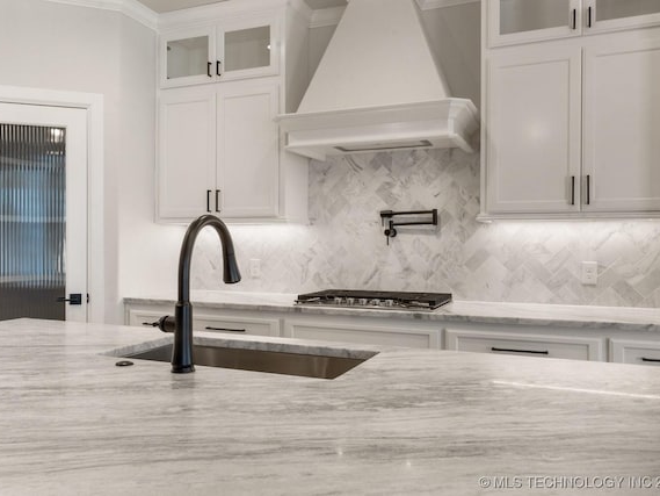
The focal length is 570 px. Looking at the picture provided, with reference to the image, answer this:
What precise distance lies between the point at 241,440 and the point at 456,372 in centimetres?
64

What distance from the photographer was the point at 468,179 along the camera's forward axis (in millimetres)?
3405

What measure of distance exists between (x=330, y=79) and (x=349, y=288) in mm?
1300

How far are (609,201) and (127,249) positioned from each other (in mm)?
2796

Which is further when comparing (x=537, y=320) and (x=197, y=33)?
(x=197, y=33)

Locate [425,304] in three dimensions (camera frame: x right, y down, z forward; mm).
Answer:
(481, 288, 2884)

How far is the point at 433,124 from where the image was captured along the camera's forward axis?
9.59ft

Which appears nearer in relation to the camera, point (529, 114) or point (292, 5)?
point (529, 114)

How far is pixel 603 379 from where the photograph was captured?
1289 millimetres

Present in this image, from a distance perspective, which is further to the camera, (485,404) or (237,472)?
(485,404)

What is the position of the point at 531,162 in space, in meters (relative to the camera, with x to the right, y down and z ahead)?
(1.03, -0.44, 2.92)

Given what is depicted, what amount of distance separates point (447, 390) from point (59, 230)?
2976 millimetres

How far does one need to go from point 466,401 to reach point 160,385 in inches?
25.4

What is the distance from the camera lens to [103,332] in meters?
1.91

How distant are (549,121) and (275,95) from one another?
1.59 metres

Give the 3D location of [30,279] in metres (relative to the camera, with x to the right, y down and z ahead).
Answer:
(-1.81, 0.19, 3.39)

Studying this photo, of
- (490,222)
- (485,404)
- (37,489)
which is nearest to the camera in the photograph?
(37,489)

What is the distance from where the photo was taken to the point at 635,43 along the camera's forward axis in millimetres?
2745

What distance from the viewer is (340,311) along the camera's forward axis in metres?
2.97

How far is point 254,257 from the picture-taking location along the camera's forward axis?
3.93 meters

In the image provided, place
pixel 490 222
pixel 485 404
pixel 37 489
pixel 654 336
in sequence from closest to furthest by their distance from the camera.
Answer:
pixel 37 489
pixel 485 404
pixel 654 336
pixel 490 222

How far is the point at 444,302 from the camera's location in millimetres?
3122

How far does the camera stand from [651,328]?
249cm
